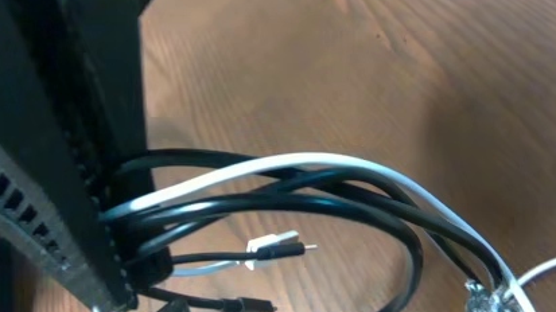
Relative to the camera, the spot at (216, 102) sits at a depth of 42 cm.
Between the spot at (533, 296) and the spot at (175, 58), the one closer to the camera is the spot at (533, 296).
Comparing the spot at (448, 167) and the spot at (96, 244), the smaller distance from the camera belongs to the spot at (96, 244).
